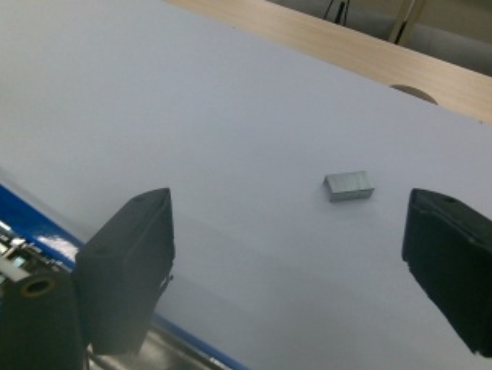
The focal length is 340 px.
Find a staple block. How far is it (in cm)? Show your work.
Pixel: (350, 184)
Edges: (330, 188), (372, 184)
Size in the image = sqrt((372 - 330)^2 + (188 - 184)^2) = 42 px
Real size ≈ 2.3 cm
Distance from the camera = focal length * real size / size in the image = 340 * 2.3 / 42 = 18.6 cm
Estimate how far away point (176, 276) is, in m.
0.151
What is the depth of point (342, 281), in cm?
15.5
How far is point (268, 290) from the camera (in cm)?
15.0
